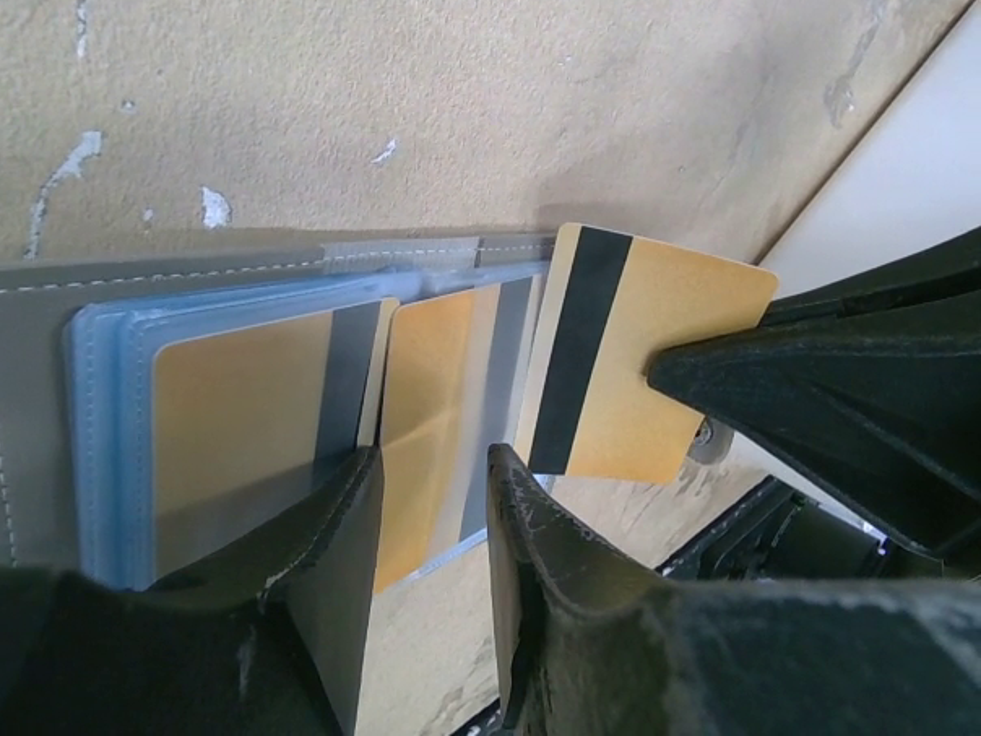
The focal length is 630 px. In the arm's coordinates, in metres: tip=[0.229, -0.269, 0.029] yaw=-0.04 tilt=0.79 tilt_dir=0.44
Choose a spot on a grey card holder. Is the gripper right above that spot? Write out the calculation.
Grey card holder: at (12, 309)
Going straight down, the gripper lands at: (396, 430)
Gap right in the picture ≈ -0.067 m
Gap up in the picture ≈ 0.052 m
Picture right, in the arm's axes = (cos(yaw), sin(yaw)) = (cos(-0.04), sin(-0.04)) = (0.999, -0.040)
Picture up, in the arm's axes = (-sin(yaw), cos(yaw)) = (0.040, 0.999)
Move = gap right × picture right + gap up × picture up = -0.067 × (0.999, -0.040) + 0.052 × (0.040, 0.999) = (-0.065, 0.055) m
Target = tip + move = (0.229, -0.269) + (-0.065, 0.055) = (0.164, -0.214) m
Distance to move = √((-0.065)² + 0.055²) = 0.085 m
Lined up (within 0.02 m)? 0.085 ≥ 0.02, so no
